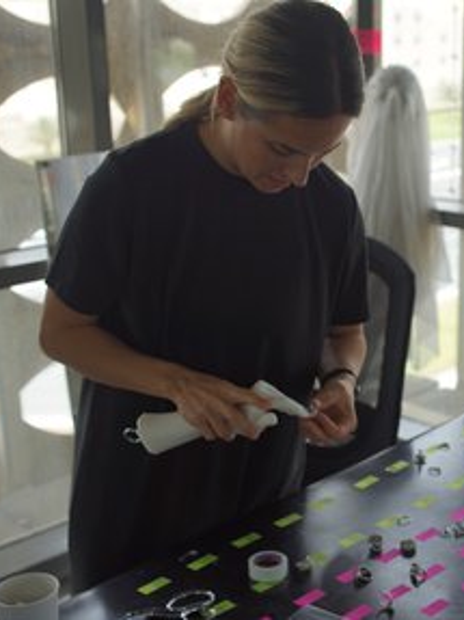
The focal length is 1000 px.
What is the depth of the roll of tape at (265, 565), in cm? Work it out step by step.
Edges: (247, 565), (289, 565)
Actual span ≈ 5.9 cm
Apparent span = 289 − 247 = 42 px
Distance from the camera = focal length × actual span / apparent span = 1000 × 5.9 / 42 = 140.5 cm
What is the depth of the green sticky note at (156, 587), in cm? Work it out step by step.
Edges: (139, 593), (169, 578)
Actual span ≈ 4.6 cm
Apparent span = √((169 − 139)² + (593 − 578)²) = 34 px
Distance from the camera = focal length × actual span / apparent span = 1000 × 4.6 / 34 = 135.3 cm
